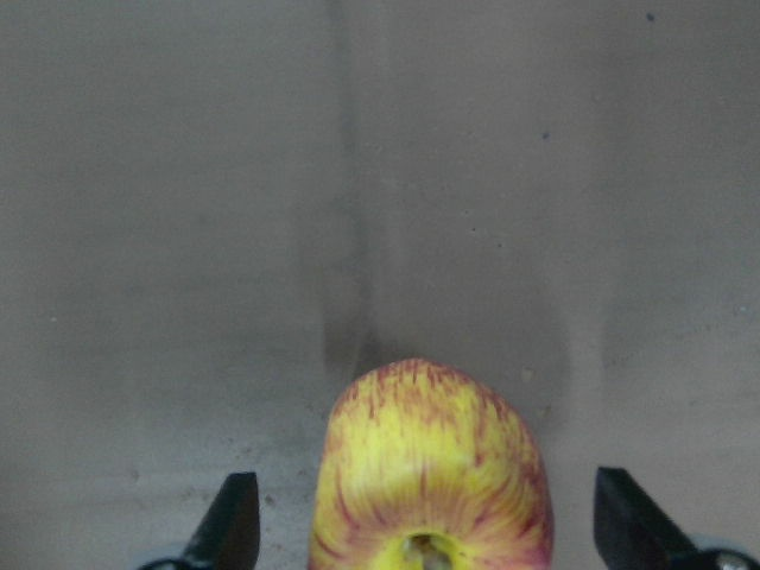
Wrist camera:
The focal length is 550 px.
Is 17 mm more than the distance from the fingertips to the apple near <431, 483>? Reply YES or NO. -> NO
